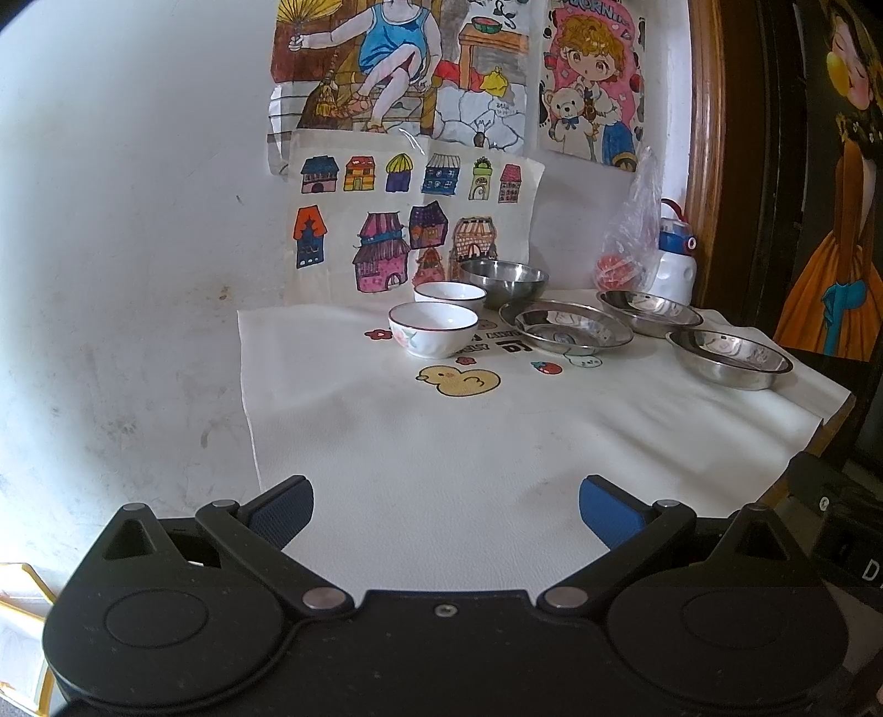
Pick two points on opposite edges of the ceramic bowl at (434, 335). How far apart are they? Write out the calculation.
True size ≈ 7.9 cm
Edges: (391, 330), (474, 330)
Apparent size = 474 − 391 = 83 px
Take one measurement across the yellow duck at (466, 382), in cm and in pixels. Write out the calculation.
True size ≈ 7.1 cm
Edges: (416, 377), (496, 386)
Apparent size = √((496 − 416)² + (386 − 377)²) = 81 px
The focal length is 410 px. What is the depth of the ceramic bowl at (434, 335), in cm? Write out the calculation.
Depth = focal length × true size ÷ apparent size = 410 × 7.9 ÷ 83 = 39.0 cm
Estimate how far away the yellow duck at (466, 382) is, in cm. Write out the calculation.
Depth = focal length × true size ÷ apparent size = 410 × 7.1 ÷ 81 = 35.9 cm
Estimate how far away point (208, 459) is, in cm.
56.2
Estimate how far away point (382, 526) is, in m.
0.21
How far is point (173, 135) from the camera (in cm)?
35.6
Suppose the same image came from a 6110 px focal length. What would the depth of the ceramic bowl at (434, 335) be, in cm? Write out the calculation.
Depth = focal length × true size ÷ apparent size = 6110 × 7.9 ÷ 83 = 581.6 cm
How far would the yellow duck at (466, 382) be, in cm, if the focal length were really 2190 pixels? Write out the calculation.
Depth = focal length × true size ÷ apparent size = 2190 × 7.1 ÷ 81 = 192.0 cm
